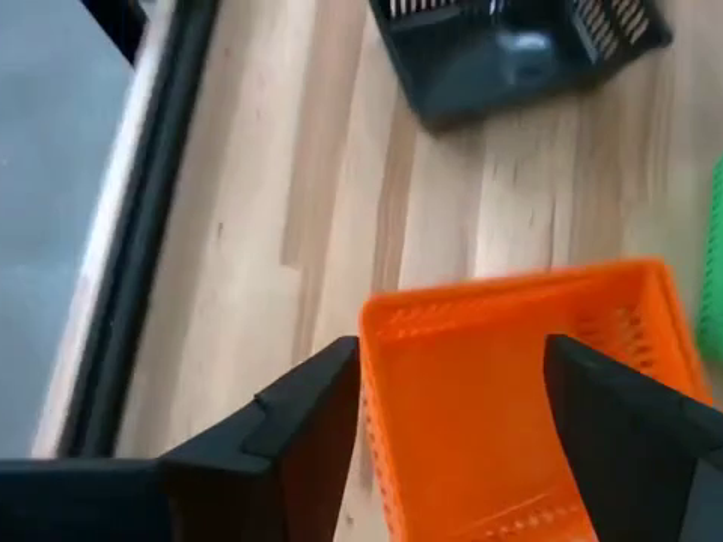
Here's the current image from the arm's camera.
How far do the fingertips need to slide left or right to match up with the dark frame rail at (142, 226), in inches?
left 6.5in

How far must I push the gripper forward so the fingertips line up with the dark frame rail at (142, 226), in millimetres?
170mm

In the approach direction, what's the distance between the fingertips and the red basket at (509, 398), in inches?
5.2in

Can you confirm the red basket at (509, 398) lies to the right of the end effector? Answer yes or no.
yes

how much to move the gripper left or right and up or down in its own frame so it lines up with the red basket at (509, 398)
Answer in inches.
right 1.6in; down 3.9in

